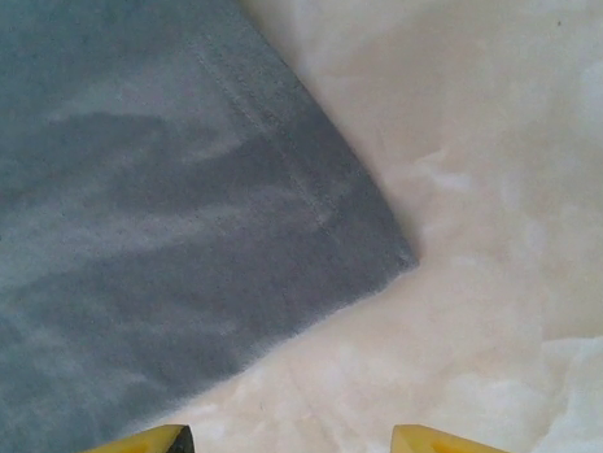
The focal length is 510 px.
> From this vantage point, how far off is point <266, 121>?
17.9 cm
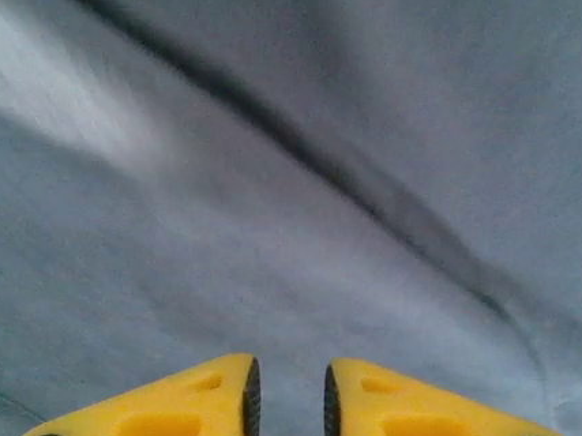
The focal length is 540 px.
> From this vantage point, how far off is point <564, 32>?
16.3 cm
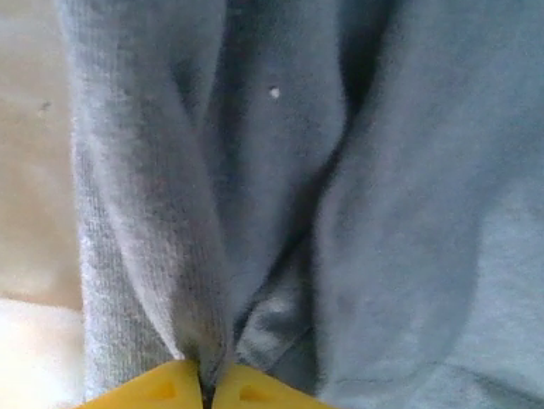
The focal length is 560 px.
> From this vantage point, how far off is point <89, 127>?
9.0 cm
